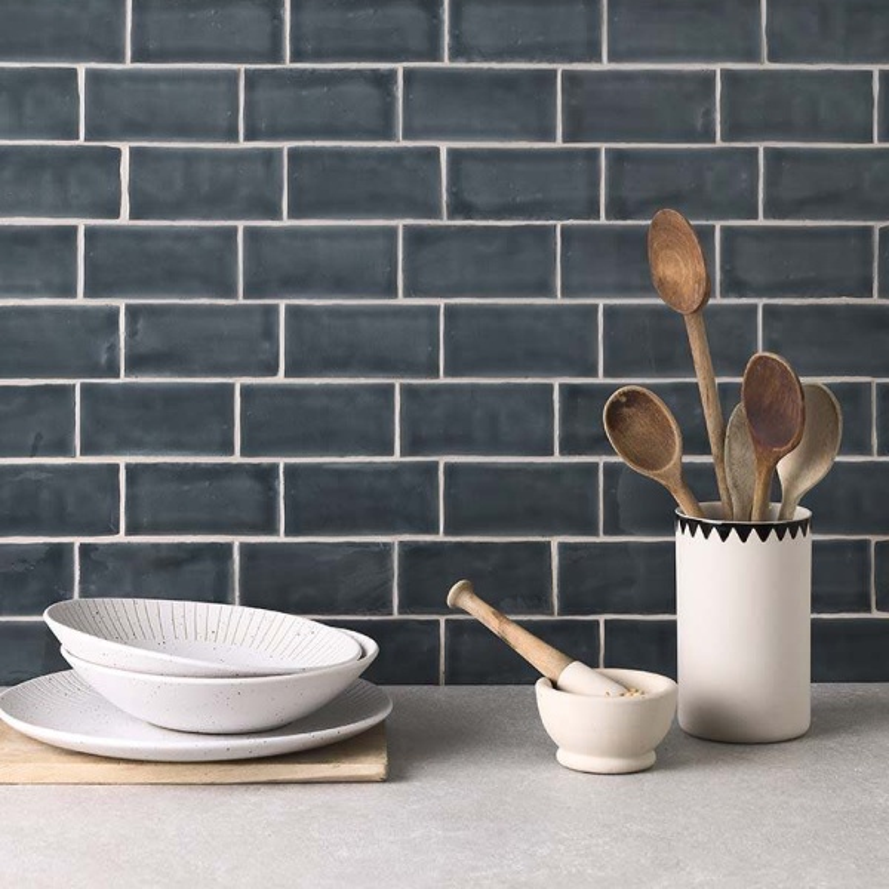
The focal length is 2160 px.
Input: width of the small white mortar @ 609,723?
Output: 10.0 cm
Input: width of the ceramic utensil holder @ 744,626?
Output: 10.7 cm
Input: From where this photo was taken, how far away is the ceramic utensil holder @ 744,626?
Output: 177.2 cm
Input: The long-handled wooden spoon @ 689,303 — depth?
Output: 180.2 cm
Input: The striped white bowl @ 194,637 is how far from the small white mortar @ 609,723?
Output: 40.1 cm
